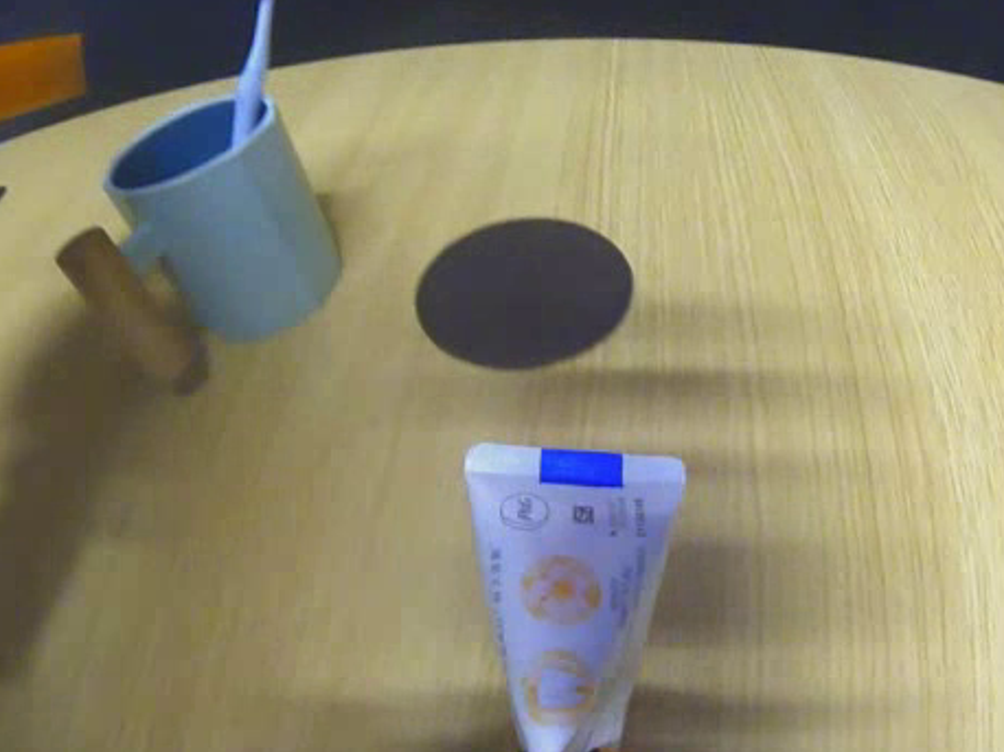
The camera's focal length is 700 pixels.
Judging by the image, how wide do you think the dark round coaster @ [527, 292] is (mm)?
roughly 98 mm

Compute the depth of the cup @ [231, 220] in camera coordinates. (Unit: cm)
roughly 24.8 cm

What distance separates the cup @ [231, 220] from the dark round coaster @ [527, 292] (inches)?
roughly 5.3 in

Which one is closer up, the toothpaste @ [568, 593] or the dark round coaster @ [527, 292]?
the toothpaste

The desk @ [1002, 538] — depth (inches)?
roughly 8.6 in

